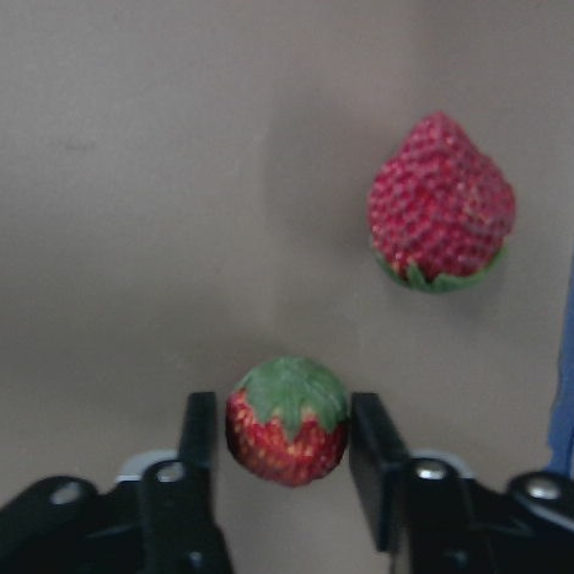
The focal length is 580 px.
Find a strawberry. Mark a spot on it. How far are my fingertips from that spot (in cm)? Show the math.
Where the fingertips would meet: at (284, 432), depth ≈ 15.9 cm
Strawberry: at (439, 202), depth ≈ 11.5 cm
Ahead = object depth - fingertip depth = 11.5 - 15.9 = -4.4 cm
Right of the fingertips ≈ 2.8 cm
Down from the fingertips ≈ -5.7 cm
Distance = √(ahead² + right² + down²) = √((-4.4)² + 2.8² + (-5.7)²) = 7.7 cm
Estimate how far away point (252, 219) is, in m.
0.14
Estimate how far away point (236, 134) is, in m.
0.14
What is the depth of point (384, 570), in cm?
18.8
